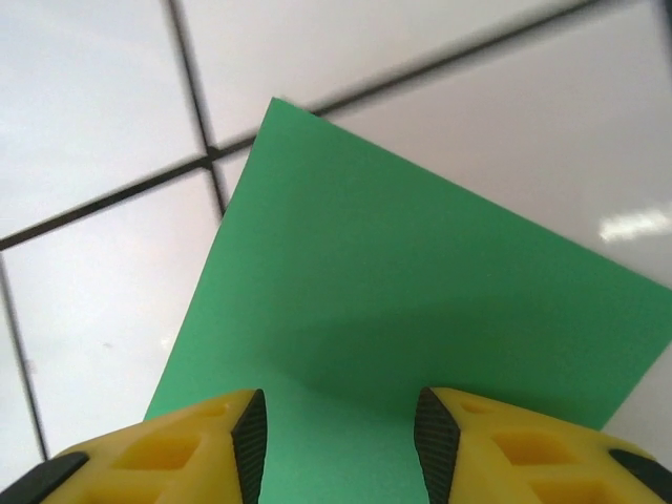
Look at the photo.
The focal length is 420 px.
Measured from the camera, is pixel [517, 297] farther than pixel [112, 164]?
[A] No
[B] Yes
A
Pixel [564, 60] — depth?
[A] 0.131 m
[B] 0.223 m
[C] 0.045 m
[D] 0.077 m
D
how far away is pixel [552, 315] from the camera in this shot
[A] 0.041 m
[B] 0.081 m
B
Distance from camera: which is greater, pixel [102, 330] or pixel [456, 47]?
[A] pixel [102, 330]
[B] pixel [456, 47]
A
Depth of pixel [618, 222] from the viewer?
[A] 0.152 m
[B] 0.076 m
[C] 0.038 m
B
